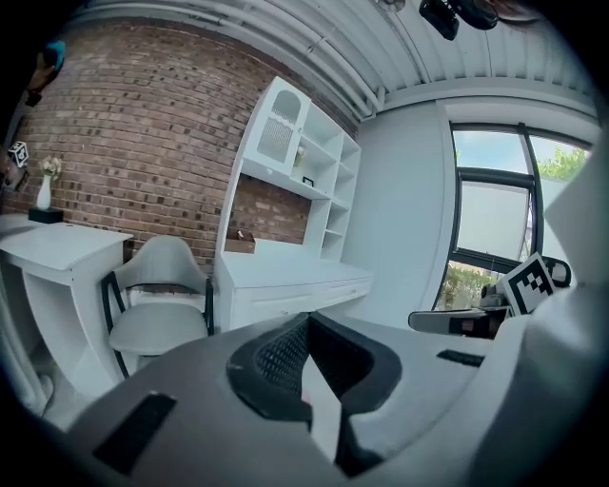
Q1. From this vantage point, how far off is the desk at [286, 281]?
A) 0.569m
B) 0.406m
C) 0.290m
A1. A

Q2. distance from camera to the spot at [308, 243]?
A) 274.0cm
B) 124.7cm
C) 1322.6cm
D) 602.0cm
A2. B

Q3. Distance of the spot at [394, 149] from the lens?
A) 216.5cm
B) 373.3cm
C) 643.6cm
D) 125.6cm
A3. D

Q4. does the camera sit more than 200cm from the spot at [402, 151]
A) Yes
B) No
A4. B

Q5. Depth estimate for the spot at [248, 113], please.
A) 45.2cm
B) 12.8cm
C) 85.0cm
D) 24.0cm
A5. C

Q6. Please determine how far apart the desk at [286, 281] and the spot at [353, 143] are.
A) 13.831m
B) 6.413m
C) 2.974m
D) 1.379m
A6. D

